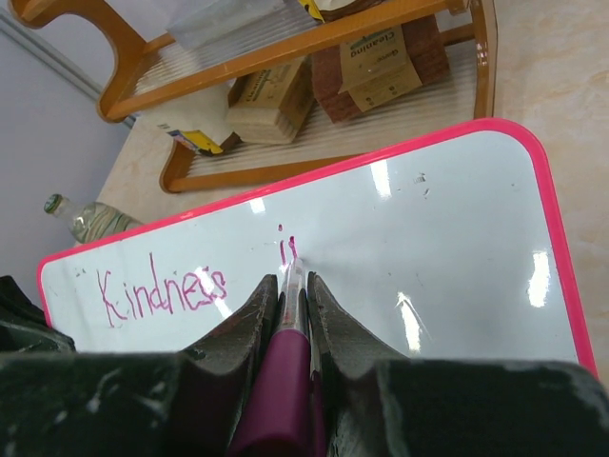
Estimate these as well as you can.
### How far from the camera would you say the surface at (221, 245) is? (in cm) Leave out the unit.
24.5

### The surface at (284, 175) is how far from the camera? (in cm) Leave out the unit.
48.8

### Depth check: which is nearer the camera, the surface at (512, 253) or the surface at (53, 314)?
surface at (512, 253)

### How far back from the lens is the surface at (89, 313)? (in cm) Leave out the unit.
32.5

